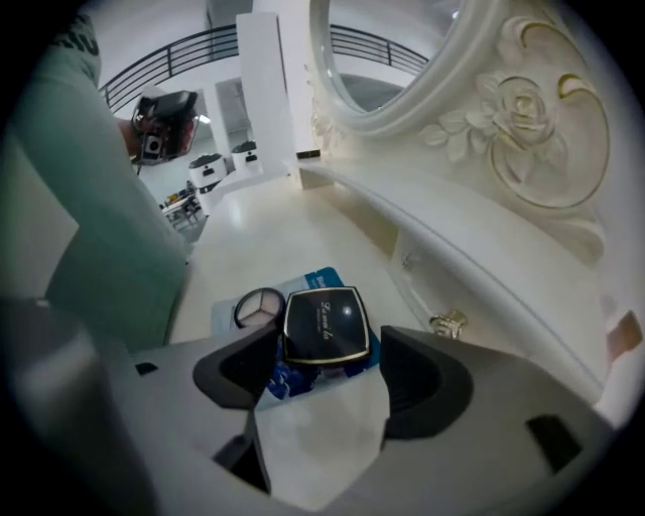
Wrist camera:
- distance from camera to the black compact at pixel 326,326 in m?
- 0.114 m
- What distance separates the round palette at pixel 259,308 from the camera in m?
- 0.133 m
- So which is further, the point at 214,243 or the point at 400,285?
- the point at 214,243
